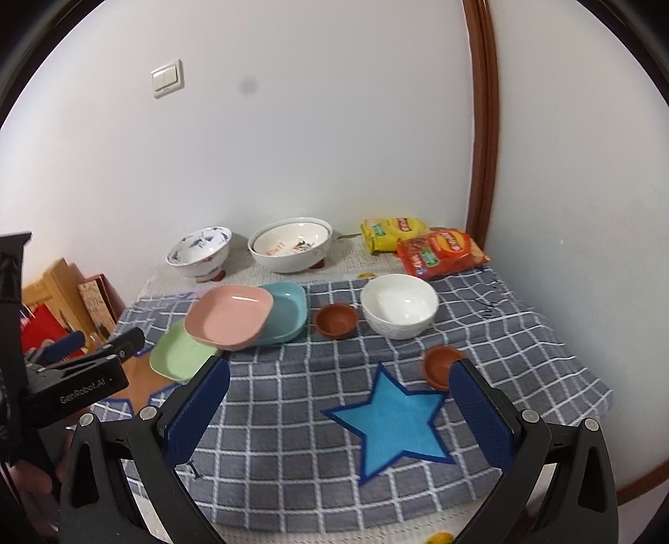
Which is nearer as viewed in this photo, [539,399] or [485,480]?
[485,480]

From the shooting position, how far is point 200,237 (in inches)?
24.59

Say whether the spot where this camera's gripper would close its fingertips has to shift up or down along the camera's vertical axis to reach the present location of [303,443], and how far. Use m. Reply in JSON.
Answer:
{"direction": "down", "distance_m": 0.160}

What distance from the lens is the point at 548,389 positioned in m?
0.269

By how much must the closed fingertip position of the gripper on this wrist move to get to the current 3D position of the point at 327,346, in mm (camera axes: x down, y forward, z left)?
(61, 273, 21)

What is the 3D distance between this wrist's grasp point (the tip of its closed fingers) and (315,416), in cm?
22.3

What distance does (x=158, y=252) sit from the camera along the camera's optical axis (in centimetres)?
64.6

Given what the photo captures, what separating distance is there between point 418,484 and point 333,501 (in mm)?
98

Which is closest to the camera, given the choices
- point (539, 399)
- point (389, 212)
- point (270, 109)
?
point (539, 399)

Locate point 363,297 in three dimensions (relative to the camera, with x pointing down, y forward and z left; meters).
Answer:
(0.019, 0.407, -0.037)

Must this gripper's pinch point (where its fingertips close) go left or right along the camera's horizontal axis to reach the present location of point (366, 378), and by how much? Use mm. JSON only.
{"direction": "right", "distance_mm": 36}

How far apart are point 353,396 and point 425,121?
0.646 meters

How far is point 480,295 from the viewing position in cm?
46.1

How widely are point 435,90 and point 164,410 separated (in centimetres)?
75.2

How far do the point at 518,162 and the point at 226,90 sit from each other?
72.8cm

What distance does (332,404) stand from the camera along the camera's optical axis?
318mm

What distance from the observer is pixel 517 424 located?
60 mm

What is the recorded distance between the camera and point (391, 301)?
0.439 m

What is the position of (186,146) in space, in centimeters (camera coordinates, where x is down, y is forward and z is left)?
(-35.0, 49.6, 38.6)

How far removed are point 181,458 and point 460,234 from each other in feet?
1.946

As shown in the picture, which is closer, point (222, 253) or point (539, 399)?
point (539, 399)

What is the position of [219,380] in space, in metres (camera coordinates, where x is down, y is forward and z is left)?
(0.040, 0.096, 0.051)

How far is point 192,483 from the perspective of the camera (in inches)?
8.46

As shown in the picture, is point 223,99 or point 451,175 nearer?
point 223,99

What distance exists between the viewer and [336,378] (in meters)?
0.350

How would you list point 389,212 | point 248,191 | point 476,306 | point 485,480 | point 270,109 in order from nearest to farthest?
point 485,480
point 476,306
point 270,109
point 248,191
point 389,212

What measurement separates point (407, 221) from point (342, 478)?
22.51 inches
